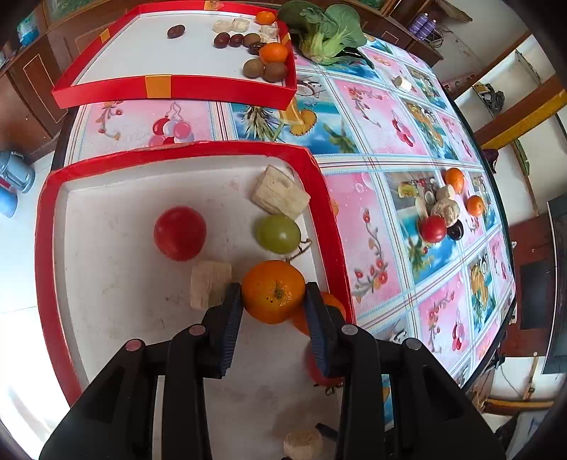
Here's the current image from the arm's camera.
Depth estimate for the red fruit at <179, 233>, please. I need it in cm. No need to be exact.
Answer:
11
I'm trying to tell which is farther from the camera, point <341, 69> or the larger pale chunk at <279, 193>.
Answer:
point <341, 69>
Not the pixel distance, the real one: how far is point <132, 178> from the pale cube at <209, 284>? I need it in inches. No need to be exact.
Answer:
4
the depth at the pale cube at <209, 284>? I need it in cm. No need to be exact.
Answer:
12
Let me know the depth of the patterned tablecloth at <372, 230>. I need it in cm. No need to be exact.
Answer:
19
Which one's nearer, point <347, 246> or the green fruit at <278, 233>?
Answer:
green fruit at <278, 233>
